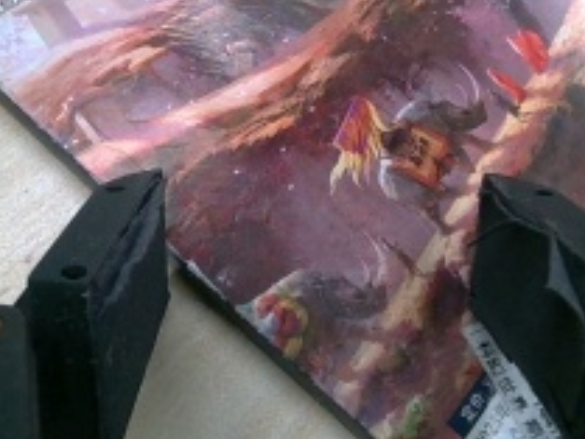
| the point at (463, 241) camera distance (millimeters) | 115 |
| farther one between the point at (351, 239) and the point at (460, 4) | point at (460, 4) |
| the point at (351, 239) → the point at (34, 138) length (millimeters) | 65 |
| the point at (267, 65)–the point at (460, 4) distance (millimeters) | 52 |
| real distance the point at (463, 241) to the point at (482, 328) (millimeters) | 17 |
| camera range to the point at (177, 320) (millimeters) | 105 |
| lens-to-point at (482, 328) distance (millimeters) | 107 |
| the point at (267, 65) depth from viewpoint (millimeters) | 128 |
